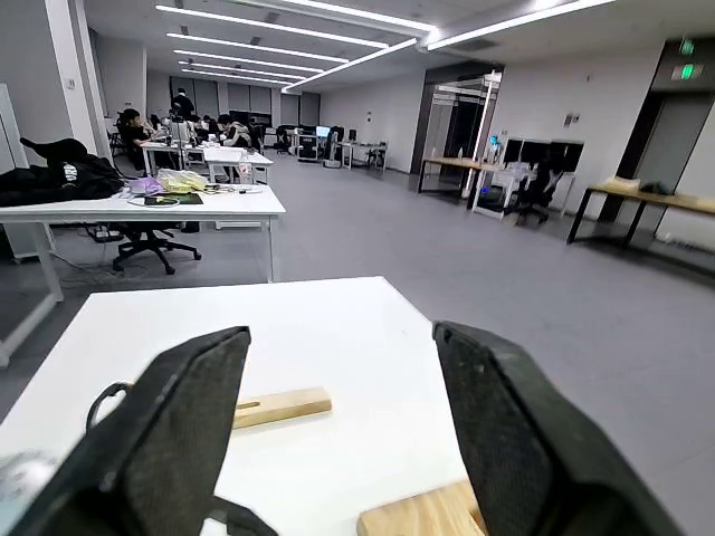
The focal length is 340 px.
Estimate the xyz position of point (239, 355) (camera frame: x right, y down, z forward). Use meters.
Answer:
(-0.031, 0.016, 0.095)

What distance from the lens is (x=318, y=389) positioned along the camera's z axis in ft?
1.614

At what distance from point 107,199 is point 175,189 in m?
0.281

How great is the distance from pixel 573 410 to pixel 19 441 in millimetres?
579

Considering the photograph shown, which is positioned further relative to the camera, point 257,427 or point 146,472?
point 257,427

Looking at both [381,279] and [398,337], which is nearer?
[398,337]

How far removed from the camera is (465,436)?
0.083 m

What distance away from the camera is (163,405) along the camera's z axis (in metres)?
0.062

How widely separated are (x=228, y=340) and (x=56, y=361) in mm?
636

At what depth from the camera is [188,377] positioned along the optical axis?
0.070m

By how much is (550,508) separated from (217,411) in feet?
0.230

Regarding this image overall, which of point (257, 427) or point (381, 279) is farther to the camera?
point (381, 279)

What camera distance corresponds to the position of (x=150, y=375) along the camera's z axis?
0.223 ft

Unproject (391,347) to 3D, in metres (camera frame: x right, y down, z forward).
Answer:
(0.075, 0.091, 0.628)

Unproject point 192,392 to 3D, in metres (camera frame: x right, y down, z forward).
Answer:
(-0.033, 0.019, 0.071)

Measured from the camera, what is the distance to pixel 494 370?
0.227 ft

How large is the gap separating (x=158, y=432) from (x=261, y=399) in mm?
431

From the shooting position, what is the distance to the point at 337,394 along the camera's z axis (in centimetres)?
51.0

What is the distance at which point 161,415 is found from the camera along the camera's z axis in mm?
61

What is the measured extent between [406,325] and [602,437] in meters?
0.646

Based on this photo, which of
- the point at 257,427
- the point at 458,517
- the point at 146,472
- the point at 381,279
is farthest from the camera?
the point at 381,279

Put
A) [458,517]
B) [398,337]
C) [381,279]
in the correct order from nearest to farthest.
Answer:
[458,517]
[398,337]
[381,279]

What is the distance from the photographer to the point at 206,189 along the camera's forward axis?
1795 millimetres
